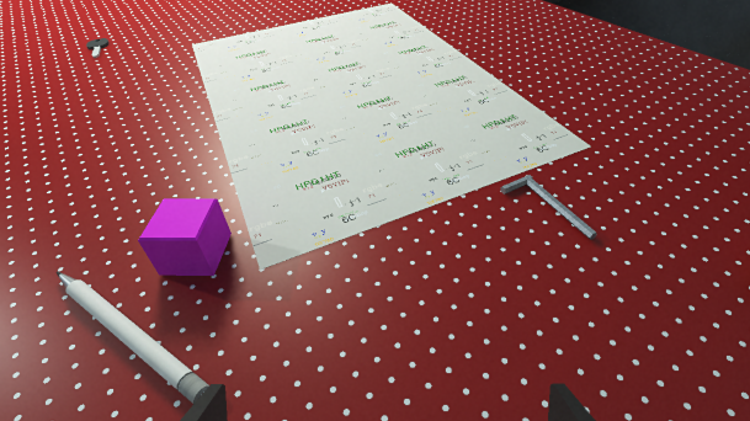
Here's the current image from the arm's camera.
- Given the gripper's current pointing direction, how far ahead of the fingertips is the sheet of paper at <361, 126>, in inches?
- 7.5 in
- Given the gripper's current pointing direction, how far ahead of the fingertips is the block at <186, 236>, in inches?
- 2.9 in
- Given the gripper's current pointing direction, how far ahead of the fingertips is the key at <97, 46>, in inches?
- 12.7 in
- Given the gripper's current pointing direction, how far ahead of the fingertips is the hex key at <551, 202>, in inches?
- 4.5 in
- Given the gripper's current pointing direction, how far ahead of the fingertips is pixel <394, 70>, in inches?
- 10.2 in
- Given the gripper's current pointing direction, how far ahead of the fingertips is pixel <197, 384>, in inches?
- 1.4 in
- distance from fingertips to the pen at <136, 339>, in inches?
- 4.6 in
